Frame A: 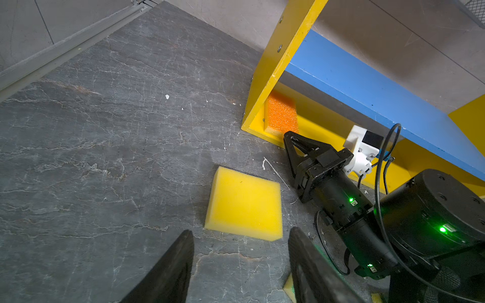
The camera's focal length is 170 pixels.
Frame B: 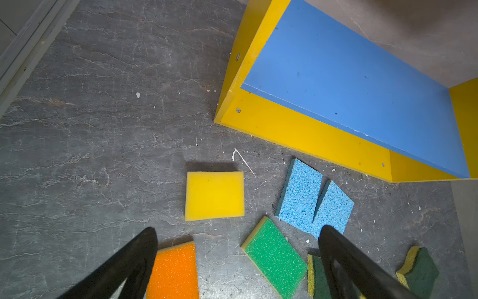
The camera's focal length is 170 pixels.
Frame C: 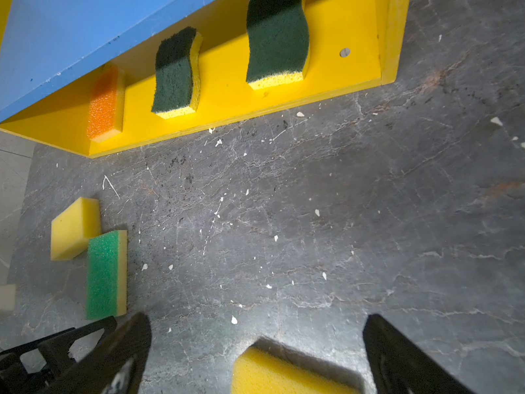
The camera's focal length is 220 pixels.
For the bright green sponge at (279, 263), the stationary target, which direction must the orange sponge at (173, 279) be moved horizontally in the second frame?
right
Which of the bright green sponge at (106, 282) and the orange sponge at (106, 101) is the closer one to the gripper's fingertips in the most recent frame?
bright green sponge
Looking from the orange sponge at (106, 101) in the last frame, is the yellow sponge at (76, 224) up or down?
down
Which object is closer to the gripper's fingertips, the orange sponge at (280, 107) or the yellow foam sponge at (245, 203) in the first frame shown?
yellow foam sponge
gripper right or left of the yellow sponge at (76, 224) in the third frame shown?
right
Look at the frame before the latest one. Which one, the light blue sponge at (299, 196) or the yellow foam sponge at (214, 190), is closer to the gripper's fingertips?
yellow foam sponge
